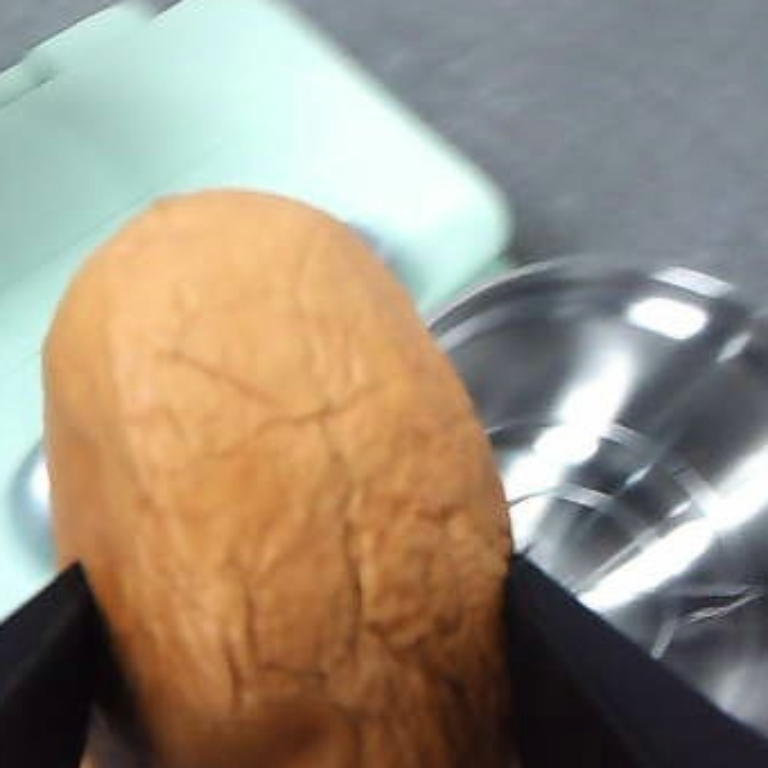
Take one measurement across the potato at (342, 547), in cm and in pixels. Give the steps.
Actual span ≈ 4.8 cm
Edge pixels: (85, 578), (509, 527)
Span in pixels = √((509 - 85)² + (578 - 527)²) = 427 px
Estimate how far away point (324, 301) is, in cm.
11.3
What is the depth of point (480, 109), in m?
0.508
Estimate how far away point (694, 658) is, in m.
0.298
